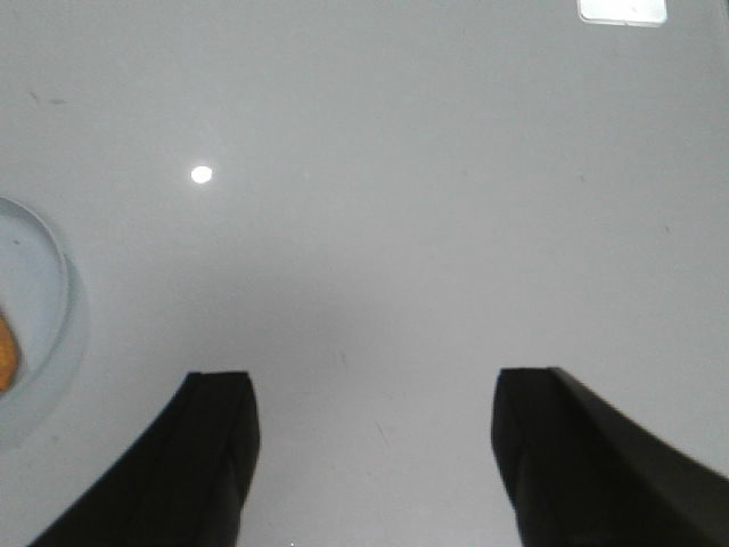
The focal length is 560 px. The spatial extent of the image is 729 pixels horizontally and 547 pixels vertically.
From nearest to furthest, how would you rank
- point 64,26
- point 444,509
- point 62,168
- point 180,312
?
1. point 444,509
2. point 180,312
3. point 62,168
4. point 64,26

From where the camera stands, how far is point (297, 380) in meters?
0.403

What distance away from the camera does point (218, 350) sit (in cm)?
40.9

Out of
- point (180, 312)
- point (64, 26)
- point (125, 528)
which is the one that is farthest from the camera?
point (64, 26)

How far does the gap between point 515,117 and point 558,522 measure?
45.6 centimetres

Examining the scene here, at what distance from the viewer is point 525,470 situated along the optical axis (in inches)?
3.56

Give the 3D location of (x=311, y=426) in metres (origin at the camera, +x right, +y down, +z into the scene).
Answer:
(-0.034, 0.116, 0.393)

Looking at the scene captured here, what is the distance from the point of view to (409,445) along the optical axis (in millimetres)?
391

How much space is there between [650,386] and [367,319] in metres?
0.212

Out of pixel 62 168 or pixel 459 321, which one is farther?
pixel 62 168

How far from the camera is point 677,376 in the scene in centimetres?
41.5

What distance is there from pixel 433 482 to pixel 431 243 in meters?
0.176

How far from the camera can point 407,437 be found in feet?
1.289

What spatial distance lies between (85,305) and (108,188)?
0.097 m

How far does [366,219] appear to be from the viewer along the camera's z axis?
1.477 ft

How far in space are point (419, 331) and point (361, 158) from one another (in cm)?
15.3

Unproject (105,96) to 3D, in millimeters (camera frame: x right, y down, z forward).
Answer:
(-217, -139, 480)

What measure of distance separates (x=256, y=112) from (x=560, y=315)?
299 mm

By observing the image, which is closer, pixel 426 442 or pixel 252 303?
pixel 426 442

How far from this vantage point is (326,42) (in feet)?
1.675

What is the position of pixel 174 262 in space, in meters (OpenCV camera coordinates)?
(-0.143, 0.002, 0.431)

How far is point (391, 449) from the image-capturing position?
0.390 metres

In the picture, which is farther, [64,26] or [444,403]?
[64,26]
